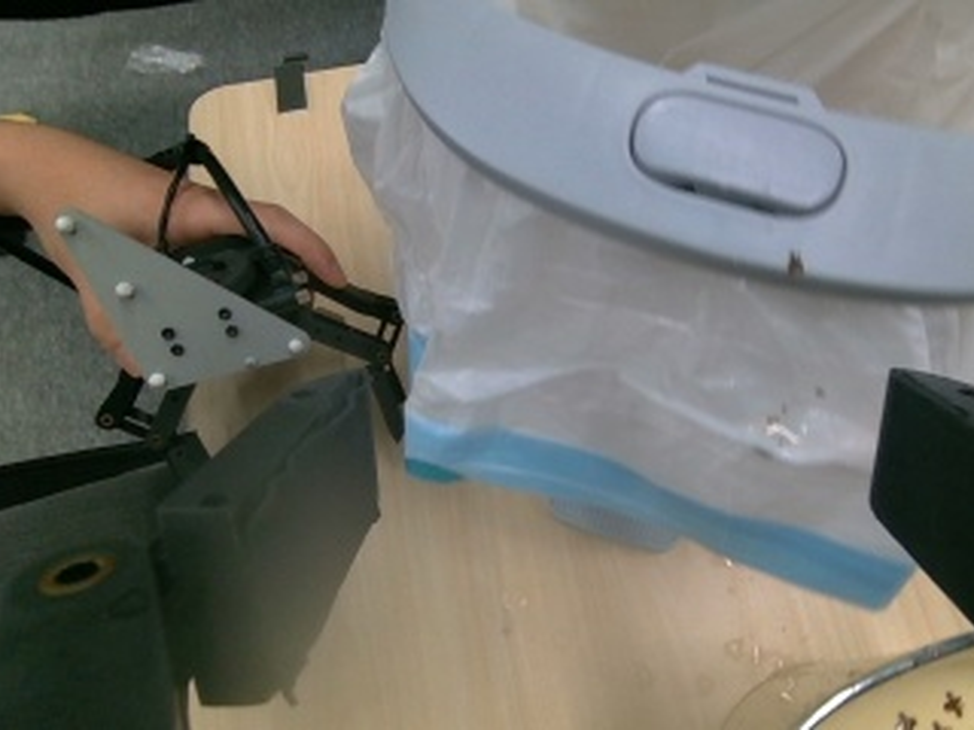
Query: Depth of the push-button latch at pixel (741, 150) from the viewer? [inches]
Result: The push-button latch at pixel (741, 150) sits about 5.0 in away.
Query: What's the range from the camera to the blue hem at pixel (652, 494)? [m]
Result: Close to 0.180 m.
